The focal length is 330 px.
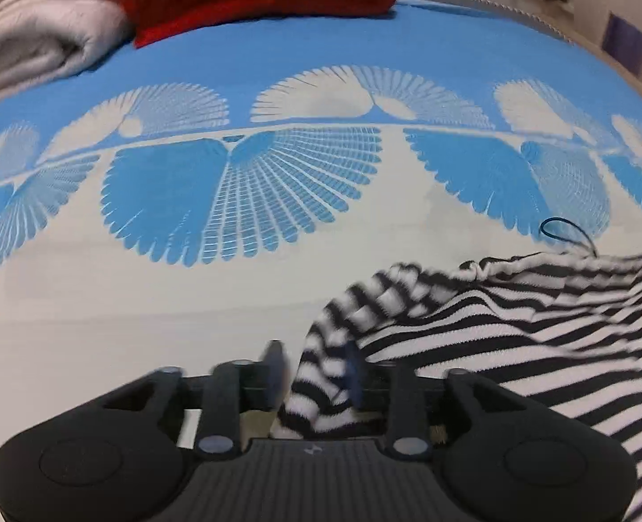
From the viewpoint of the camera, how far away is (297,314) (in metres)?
0.191

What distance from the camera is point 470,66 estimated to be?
1.345 ft

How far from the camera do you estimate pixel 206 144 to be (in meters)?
0.282

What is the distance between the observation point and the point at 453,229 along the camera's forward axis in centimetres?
22.8

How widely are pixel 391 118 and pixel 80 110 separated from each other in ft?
1.412

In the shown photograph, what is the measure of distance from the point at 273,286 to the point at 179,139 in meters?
0.194

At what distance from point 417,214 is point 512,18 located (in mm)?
1019

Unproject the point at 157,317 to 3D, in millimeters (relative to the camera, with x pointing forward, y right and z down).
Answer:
(187, -103, 35)

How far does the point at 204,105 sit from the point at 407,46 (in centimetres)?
33.7

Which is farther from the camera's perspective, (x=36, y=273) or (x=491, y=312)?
(x=36, y=273)

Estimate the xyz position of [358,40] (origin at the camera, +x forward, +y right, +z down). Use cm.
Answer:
(44.1, 6.2, -35.3)

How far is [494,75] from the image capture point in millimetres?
399

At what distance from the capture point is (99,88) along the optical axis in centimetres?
38.8

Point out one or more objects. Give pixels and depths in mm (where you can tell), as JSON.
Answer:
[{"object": "striped garment", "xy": [481, 340]}, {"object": "blue-and-white cloth", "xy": [191, 291], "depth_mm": 198}]

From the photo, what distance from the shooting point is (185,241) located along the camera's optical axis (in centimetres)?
22.0

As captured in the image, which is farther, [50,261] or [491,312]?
[50,261]

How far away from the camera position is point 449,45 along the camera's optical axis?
1.501 ft

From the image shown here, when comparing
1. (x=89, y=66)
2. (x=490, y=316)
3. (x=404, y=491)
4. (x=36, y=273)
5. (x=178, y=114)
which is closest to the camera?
(x=404, y=491)
